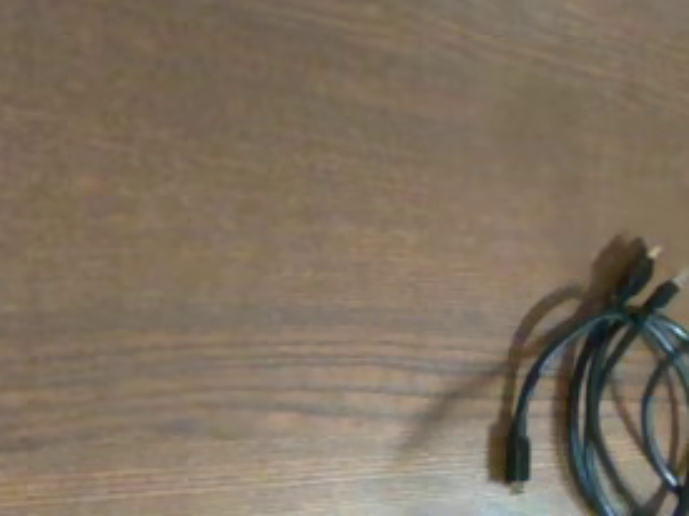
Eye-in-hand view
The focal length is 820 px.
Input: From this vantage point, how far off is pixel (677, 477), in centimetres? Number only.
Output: 43.3
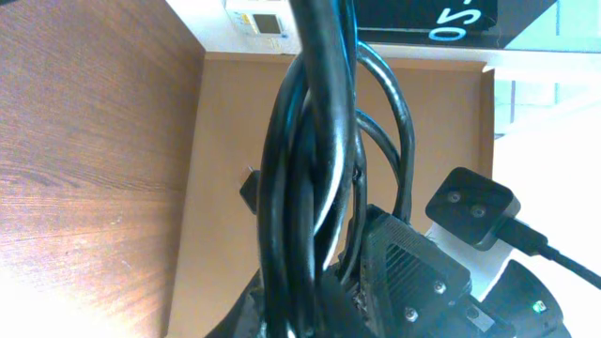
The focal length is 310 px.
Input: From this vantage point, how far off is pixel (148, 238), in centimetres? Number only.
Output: 68.5
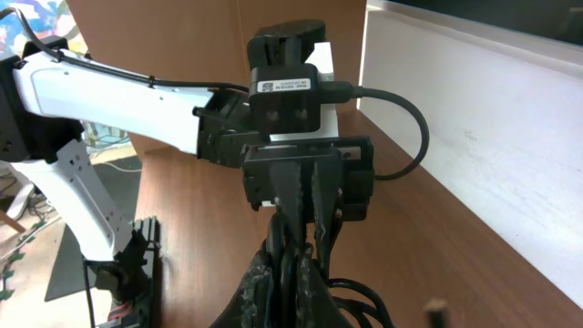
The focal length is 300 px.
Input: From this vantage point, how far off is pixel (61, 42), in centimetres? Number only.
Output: 33.0
